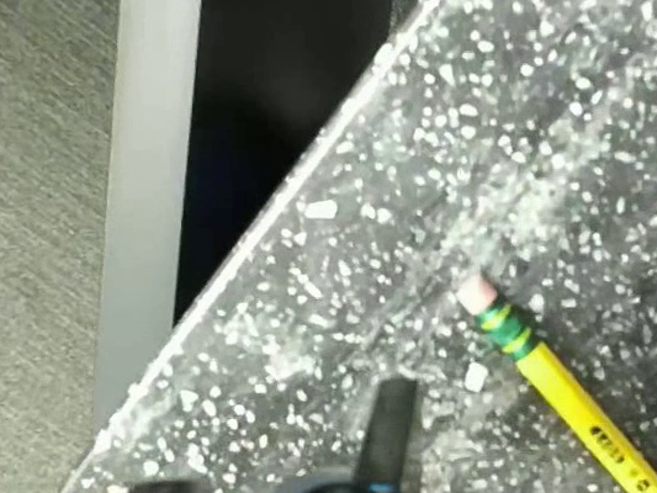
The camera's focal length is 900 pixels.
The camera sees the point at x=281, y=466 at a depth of 20.0 cm.
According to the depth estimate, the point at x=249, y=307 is 19.4 cm from the camera.
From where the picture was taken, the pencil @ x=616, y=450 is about 18.3 cm away.
